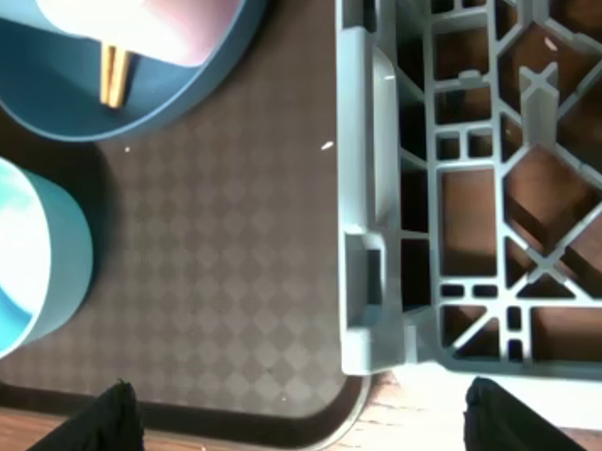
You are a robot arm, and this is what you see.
### How far sideways must you move the gripper to be aligned with the brown tray at x=203, y=323?
5 centimeters to the left

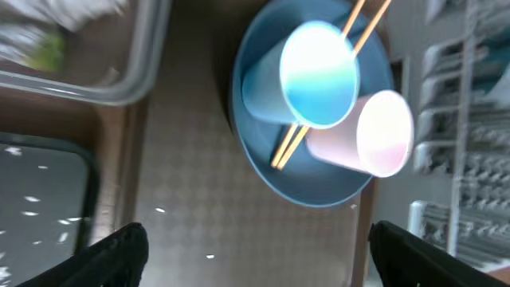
### How far sideways must you move the gripper to be aligned with the light blue cup at x=301, y=82?
4 centimeters to the right

